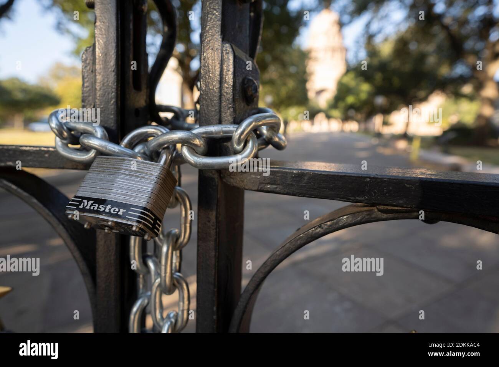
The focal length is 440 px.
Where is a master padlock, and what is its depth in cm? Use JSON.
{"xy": [124, 195], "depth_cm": 25.7}
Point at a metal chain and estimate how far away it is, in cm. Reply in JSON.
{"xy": [171, 138], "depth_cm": 25.7}
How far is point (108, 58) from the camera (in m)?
0.262
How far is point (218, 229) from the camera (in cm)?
26.2
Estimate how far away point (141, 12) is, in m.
0.264
